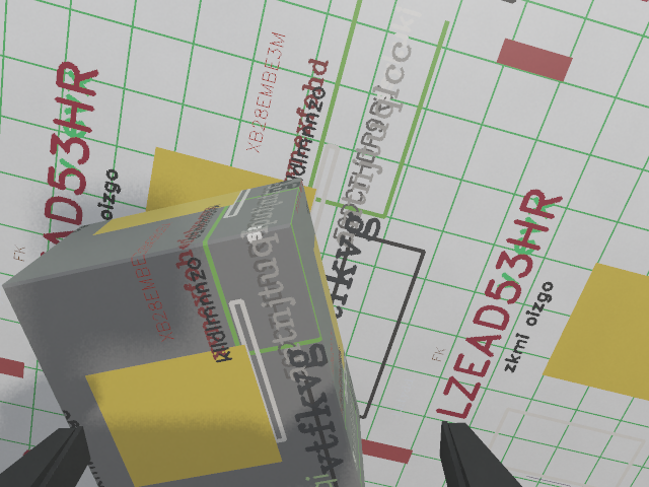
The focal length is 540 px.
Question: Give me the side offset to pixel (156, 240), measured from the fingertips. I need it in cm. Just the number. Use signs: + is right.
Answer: -3.5

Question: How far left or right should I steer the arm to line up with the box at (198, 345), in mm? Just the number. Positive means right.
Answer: -23

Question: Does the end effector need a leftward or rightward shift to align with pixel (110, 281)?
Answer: left

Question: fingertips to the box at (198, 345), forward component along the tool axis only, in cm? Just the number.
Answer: 4.5

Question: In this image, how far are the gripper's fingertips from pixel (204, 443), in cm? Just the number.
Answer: 6.5

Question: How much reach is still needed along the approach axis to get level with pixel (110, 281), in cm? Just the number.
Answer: 4.5

